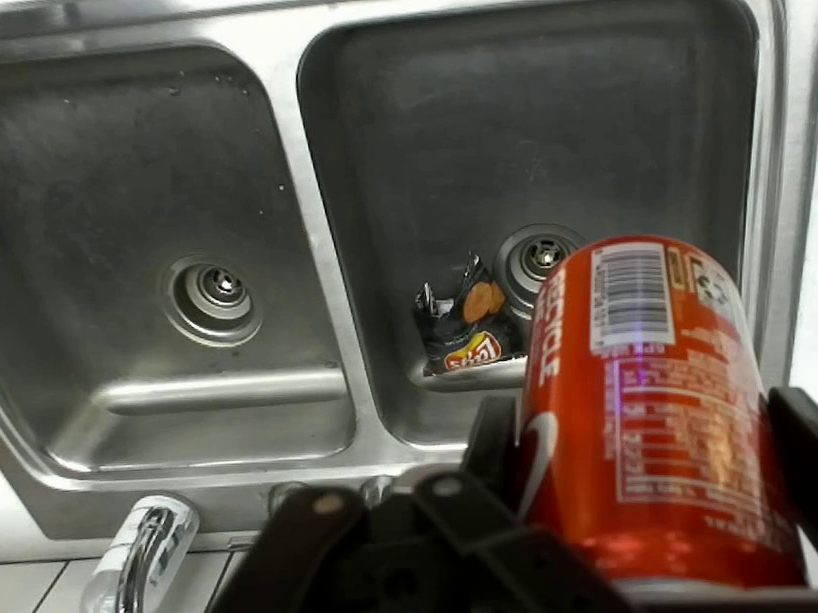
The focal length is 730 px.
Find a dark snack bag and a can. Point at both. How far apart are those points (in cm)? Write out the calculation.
Dark snack bag: pixel (470, 333), depth ~ 77.3 cm
Can: pixel (647, 471), depth ~ 12.6 cm
Offset across the image ~ 7.4 cm
Depth offset = 77.3 - 12.6 = 64.7 cm
Distance = sqrt(offset across the image**2 + depth offset**2) = sqrt(7.4**2 + 64.7**2) = 65.1 cm
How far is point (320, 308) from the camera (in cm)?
82.1
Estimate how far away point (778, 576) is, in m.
0.121
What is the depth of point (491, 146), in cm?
71.9
